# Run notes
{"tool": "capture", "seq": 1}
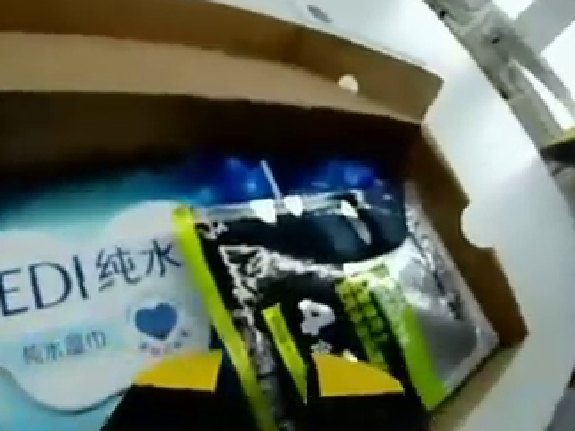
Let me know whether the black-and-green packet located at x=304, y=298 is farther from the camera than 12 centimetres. yes
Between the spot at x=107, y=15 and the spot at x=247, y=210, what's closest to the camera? spot at x=247, y=210
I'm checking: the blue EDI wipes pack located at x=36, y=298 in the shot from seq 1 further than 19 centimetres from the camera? no
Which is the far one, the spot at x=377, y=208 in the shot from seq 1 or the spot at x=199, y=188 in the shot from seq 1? spot at x=377, y=208 in the shot from seq 1
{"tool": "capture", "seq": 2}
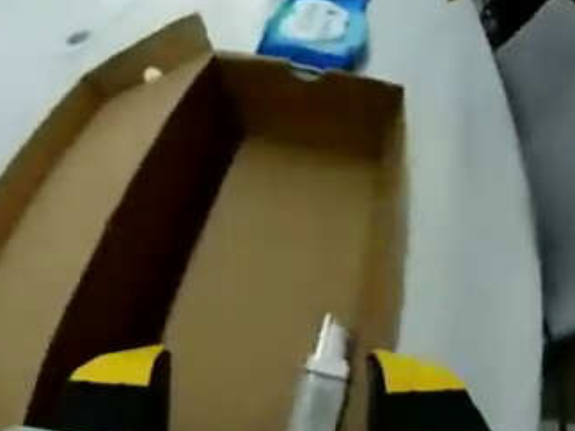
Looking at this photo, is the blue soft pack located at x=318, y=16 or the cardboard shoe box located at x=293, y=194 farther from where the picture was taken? blue soft pack
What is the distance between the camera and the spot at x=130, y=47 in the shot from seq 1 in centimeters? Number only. 21.1
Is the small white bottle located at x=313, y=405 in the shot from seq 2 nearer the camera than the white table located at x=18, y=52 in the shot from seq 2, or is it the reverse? small white bottle
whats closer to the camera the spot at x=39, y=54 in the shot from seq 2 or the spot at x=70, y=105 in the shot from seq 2 spot at x=70, y=105 in the shot from seq 2
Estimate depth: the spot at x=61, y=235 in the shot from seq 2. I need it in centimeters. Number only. 20.6
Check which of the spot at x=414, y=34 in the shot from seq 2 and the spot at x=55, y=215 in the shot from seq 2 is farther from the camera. spot at x=414, y=34 in the shot from seq 2
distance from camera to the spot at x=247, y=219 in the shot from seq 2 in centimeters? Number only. 29.5
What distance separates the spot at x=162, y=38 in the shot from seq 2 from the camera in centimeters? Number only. 28.3
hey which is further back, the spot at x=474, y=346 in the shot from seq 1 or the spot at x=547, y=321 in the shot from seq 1 spot at x=547, y=321 in the shot from seq 1
